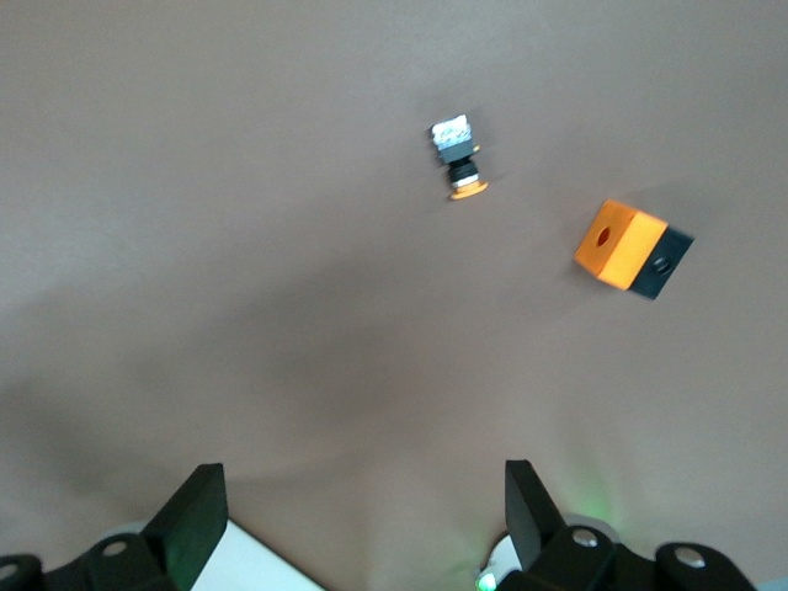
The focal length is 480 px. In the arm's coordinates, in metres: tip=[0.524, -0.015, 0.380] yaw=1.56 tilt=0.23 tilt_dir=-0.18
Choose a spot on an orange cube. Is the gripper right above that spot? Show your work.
Orange cube: pixel (628, 245)
Spot straight below the gripper: (396, 233)
Gap right in the image: about 0.222 m
Gap up in the image: about 0.003 m
Image right, in the arm's axes = (cos(yaw), sin(yaw)) = (cos(1.56), sin(1.56)) = (0.011, 1.000)
Image up, in the arm's axes = (-sin(yaw), cos(yaw)) = (-1.000, 0.011)
Move = gap right * image right + gap up * image up = 0.222 * (0.011, 1.000) + 0.003 * (-1.000, 0.011) = (-0.001, 0.222) m
Target = tip + move = (0.524, -0.015) + (-0.001, 0.222) = (0.523, 0.207) m
Distance to move = sqrt((-0.001)^2 + 0.222^2) = 0.222 m
Lined up (within 0.02 m)? 0.222 >= 0.02, so no
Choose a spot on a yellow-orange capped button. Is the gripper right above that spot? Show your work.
Yellow-orange capped button: pixel (458, 160)
Spot straight below the gripper: (396, 233)
Gap right in the image: about 0.062 m
Gap up in the image: about 0.079 m
Image right, in the arm's axes = (cos(yaw), sin(yaw)) = (cos(1.56), sin(1.56)) = (0.011, 1.000)
Image up, in the arm's axes = (-sin(yaw), cos(yaw)) = (-1.000, 0.011)
Move = gap right * image right + gap up * image up = 0.062 * (0.011, 1.000) + 0.079 * (-1.000, 0.011) = (-0.078, 0.063) m
Target = tip + move = (0.524, -0.015) + (-0.078, 0.063) = (0.446, 0.048) m
Distance to move = sqrt((-0.078)^2 + 0.063^2) = 0.100 m
Lined up (within 0.02 m)? 0.100 >= 0.02, so no
